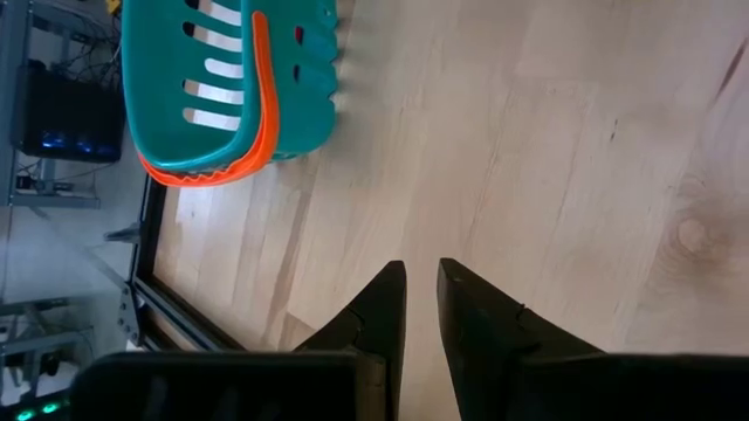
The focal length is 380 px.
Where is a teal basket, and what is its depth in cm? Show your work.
Pixel: (183, 146)
Opposite edges: (124, 86), (336, 86)
Span in the image = 336 - 124 = 212 px
True span ≈ 16.8 cm
Depth = focal length · true span / span in the image = 380 · 16.8 / 212 = 30.1 cm
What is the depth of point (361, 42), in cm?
29.4
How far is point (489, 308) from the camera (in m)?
0.07
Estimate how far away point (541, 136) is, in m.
0.22
